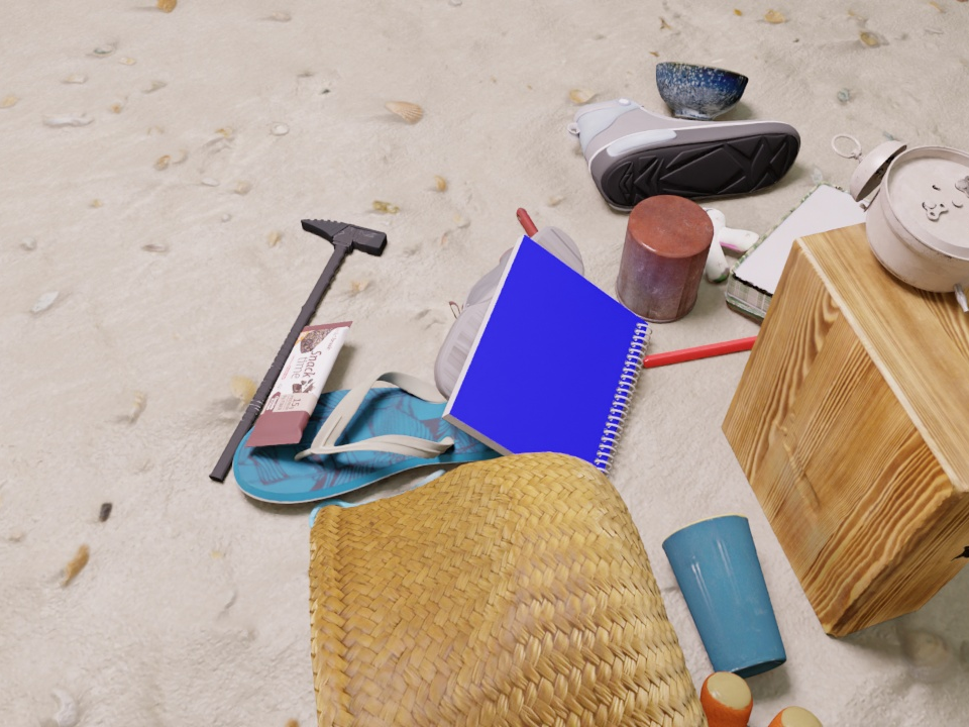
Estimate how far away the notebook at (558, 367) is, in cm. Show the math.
Opposite edges: (582, 274), (501, 454)
Real span across the line of sight ≈ 18.5 cm
Span in pixels = sqrt((582 - 501)^2 + (454 - 274)^2) = 197 px
Focal length ≈ 930 px
Depth = focal length * real span / span in pixels = 930 * 18.5 / 197 = 87.3 cm
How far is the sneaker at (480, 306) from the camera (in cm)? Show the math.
Opposite edges: (434, 375), (576, 243)
Real span across the line of sight ≈ 19.1 cm
Span in pixels = sqrt((576 - 434)^2 + (375 - 243)^2) = 194 px
Depth = focal length * real span / span in pixels = 930 * 19.1 / 194 = 91.6 cm
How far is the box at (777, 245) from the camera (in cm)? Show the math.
Opposite edges: (730, 308), (848, 194)
Real span across the line of sight ≈ 17.8 cm
Span in pixels = sqrt((848 - 730)^2 + (308 - 194)^2) = 164 px
Depth = focal length * real span / span in pixels = 930 * 17.8 / 164 = 100.9 cm
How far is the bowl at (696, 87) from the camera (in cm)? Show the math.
Opposite edges: (655, 77), (745, 89)
Real span across the line of sight ≈ 11.2 cm
Span in pixels = sqrt((745 - 655)^2 + (89 - 77)^2) = 91 px
Depth = focal length * real span / span in pixels = 930 * 11.2 / 91 = 114.5 cm
